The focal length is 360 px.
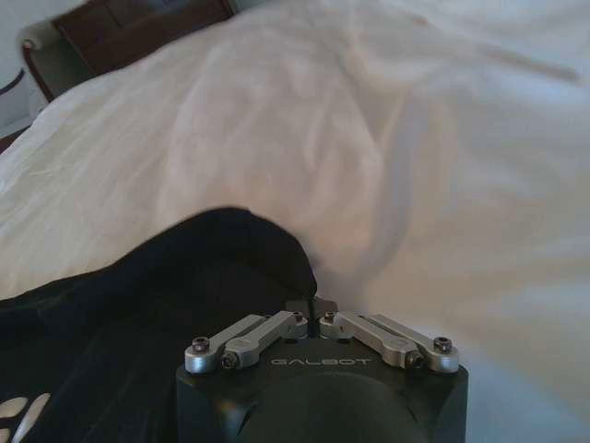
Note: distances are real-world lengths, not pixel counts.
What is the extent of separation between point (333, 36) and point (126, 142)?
377 mm

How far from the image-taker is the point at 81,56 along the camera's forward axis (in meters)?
2.555

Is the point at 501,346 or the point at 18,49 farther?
the point at 18,49

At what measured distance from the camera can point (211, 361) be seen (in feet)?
0.397

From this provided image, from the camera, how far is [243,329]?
143mm

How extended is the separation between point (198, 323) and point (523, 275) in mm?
197

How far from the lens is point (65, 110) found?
1.026 meters

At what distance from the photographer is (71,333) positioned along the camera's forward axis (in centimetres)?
27.8

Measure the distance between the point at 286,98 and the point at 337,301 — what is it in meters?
0.322

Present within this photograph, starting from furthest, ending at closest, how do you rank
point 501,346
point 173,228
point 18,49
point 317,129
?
point 18,49 → point 317,129 → point 173,228 → point 501,346

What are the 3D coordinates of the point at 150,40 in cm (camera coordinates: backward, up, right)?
(-252.8, 129.4, -98.8)

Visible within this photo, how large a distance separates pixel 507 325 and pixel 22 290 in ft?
1.436

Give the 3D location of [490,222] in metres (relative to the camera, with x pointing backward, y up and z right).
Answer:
(-0.217, 0.000, 0.121)

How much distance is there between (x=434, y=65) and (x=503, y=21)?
0.066 metres

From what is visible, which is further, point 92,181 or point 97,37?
point 97,37

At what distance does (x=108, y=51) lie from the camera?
254.9 cm

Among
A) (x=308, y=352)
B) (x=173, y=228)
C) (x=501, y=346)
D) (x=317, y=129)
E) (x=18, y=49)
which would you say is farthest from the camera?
(x=18, y=49)

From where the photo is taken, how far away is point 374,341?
13.4cm

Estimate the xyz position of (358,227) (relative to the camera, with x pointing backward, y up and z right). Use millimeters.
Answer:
(-260, -3, 48)

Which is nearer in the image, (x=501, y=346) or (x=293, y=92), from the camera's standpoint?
(x=501, y=346)

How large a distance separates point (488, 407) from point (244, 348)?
11.0 centimetres

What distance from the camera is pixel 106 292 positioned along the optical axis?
278mm

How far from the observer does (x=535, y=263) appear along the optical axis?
18.6cm
